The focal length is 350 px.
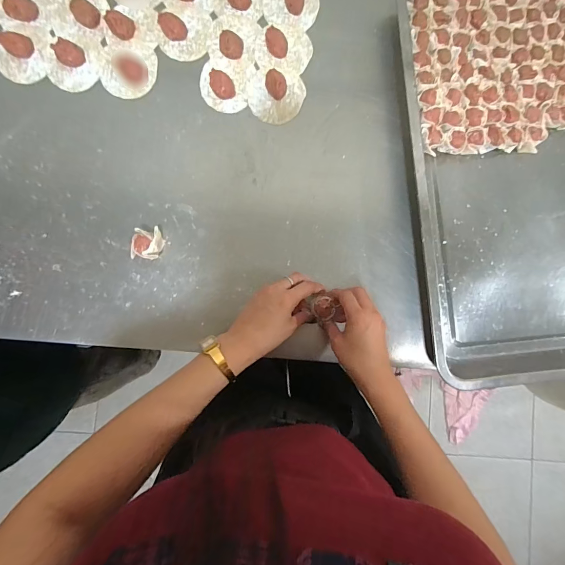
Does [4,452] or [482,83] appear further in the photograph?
[4,452]

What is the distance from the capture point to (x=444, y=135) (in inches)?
18.46

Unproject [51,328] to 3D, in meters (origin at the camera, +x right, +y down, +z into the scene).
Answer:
(-0.308, 0.060, 0.497)

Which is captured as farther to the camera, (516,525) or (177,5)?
(516,525)

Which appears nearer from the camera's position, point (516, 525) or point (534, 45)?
point (534, 45)

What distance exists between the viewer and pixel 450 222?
49.6cm

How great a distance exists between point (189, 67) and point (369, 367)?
18.89 inches

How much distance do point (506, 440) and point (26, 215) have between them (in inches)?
60.88

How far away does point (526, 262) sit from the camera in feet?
1.614

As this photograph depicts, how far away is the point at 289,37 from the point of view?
49.8cm

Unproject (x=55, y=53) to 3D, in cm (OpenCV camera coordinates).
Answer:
(-31.0, -31.8, 48.6)

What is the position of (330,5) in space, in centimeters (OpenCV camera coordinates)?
(7.5, -42.0, 50.2)

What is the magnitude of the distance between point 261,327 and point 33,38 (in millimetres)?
521

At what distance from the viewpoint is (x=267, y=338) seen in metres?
0.415

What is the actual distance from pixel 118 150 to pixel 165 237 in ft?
0.459

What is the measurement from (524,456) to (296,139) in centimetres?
142.4

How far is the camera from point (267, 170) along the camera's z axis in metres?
0.497

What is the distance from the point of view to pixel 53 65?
497 millimetres

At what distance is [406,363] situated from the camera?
0.498 metres

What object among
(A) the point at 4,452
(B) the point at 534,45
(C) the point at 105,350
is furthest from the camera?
(C) the point at 105,350

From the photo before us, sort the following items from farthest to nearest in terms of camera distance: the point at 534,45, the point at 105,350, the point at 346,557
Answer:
the point at 105,350
the point at 534,45
the point at 346,557

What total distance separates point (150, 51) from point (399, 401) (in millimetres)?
575

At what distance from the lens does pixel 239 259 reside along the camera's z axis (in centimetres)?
49.5
